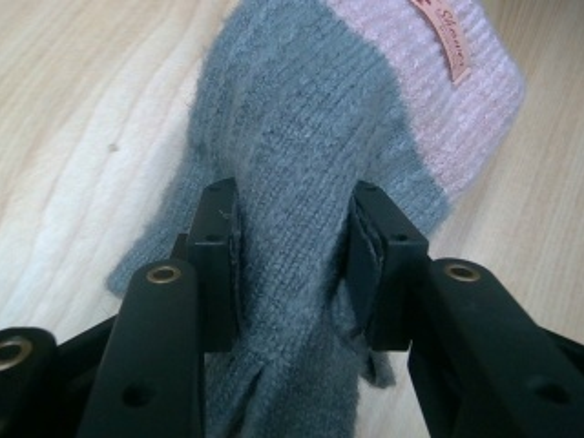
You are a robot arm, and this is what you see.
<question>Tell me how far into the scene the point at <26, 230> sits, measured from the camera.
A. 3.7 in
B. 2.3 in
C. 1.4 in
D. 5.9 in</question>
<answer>D</answer>
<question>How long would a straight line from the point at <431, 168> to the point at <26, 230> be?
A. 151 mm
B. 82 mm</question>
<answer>A</answer>
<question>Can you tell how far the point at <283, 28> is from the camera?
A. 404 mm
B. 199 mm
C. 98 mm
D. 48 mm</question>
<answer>C</answer>
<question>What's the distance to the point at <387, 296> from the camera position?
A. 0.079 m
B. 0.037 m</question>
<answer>A</answer>
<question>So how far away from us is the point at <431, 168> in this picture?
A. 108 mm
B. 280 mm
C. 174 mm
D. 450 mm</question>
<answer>A</answer>
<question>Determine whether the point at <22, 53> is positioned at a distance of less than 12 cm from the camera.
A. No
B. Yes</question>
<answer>A</answer>
